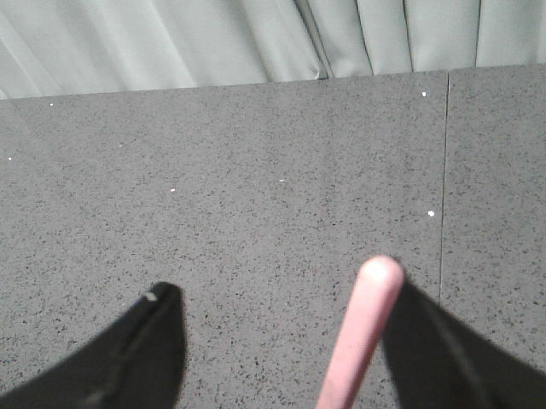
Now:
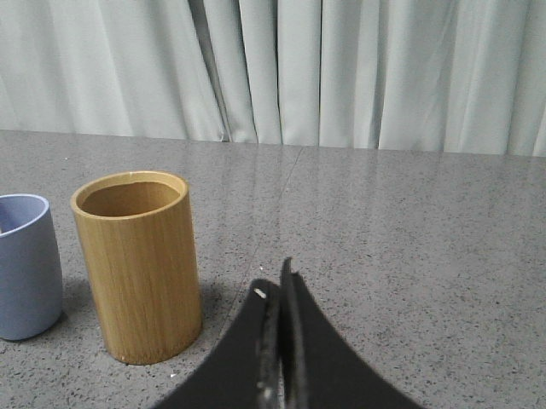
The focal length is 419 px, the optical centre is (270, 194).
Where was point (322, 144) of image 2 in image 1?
[481, 63]
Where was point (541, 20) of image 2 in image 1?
out of view
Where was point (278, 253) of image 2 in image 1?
hidden
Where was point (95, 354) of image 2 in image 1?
out of view
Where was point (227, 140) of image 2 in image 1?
[325, 76]
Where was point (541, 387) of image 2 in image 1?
out of view
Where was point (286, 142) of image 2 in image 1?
[419, 68]
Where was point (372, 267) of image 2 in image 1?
out of view
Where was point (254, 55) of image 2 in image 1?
out of view
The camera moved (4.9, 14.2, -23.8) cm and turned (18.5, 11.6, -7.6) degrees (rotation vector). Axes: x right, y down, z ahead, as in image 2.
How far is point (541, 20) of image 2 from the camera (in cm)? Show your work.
Same point in image 1: out of view, so can't triangulate
Depth ≈ 64.4 cm
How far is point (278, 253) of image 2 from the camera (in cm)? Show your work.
Same point in image 1: hidden, so can't triangulate
Depth ≈ 46.6 cm
